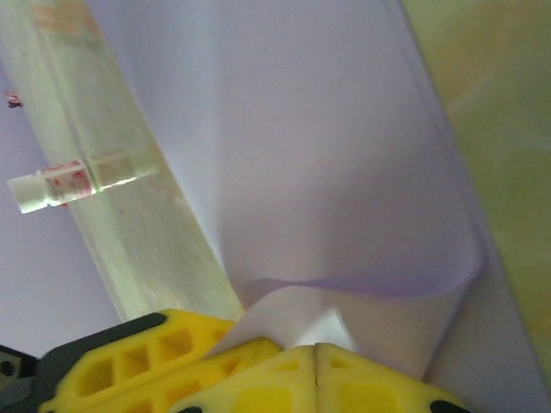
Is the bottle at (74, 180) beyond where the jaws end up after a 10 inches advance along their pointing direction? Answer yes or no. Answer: no
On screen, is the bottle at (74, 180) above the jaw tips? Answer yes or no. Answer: yes
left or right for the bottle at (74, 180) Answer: left
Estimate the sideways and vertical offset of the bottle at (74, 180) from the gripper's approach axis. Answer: left 7.1 inches, down 0.8 inches
